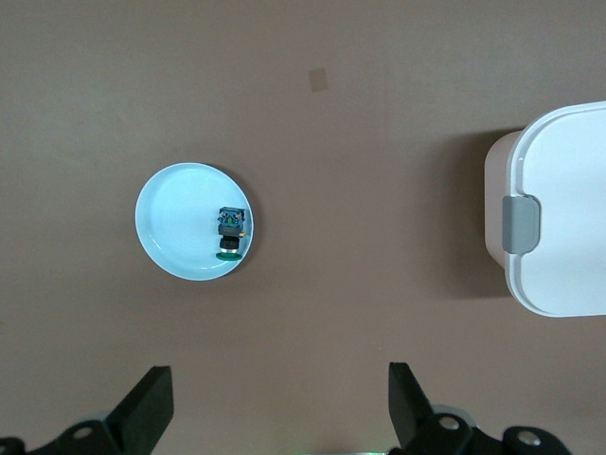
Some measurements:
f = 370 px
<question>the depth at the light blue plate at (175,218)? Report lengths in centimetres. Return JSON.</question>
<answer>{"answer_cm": 58.1}</answer>
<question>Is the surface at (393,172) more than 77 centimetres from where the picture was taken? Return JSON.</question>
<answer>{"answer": false}</answer>
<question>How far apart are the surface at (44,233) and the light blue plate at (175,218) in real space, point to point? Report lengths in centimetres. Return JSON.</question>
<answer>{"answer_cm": 23.2}</answer>
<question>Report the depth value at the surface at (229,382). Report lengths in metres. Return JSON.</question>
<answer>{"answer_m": 0.646}</answer>
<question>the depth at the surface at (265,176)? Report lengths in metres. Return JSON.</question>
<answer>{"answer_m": 0.559}</answer>
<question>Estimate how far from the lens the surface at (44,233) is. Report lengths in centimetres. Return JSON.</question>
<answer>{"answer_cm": 60.5}</answer>
